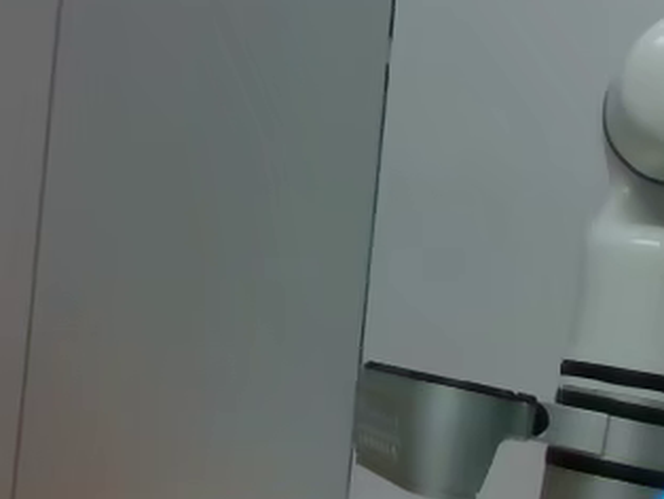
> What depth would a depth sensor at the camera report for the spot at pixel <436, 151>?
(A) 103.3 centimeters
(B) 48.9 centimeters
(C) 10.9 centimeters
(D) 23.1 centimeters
A
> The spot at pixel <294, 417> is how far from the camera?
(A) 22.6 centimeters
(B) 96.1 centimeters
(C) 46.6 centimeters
B
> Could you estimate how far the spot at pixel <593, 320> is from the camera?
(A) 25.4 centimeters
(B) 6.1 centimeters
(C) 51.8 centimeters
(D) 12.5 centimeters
C
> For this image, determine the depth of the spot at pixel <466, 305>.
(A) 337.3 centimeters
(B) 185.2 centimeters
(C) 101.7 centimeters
C
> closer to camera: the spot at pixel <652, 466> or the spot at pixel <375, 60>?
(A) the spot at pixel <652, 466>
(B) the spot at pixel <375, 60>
A
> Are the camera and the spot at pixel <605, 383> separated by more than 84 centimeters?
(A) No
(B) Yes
A
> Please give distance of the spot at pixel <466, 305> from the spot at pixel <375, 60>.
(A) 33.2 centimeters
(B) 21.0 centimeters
B
